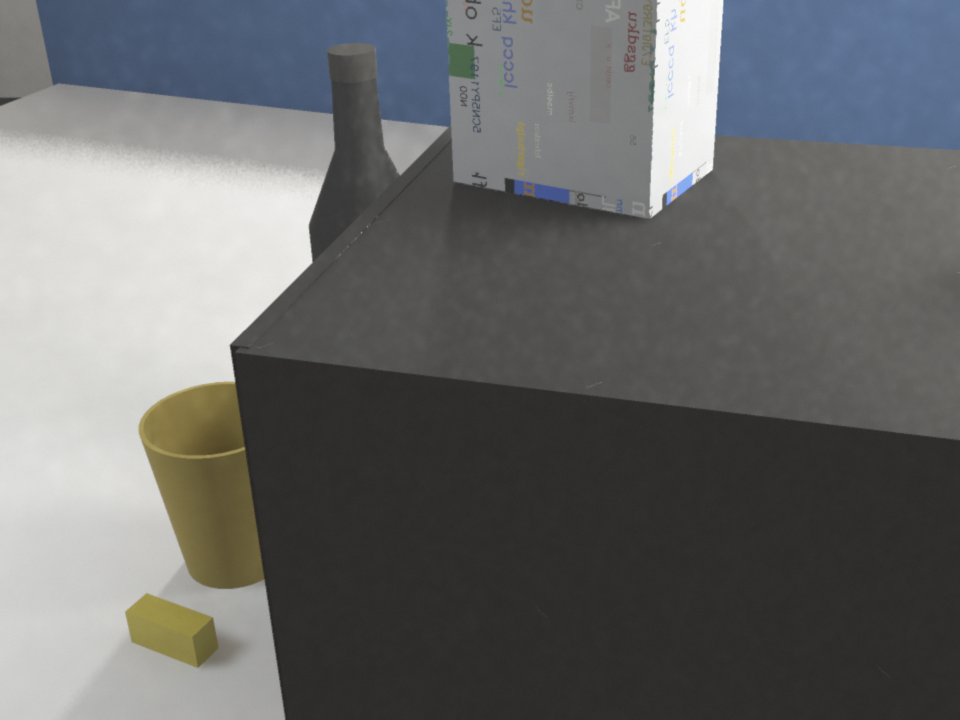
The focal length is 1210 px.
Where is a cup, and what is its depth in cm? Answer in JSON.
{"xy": [205, 482], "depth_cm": 71.6}
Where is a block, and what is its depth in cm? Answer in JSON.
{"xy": [172, 630], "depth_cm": 70.1}
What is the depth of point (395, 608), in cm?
43.1
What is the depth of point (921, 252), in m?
0.449
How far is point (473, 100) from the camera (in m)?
0.506
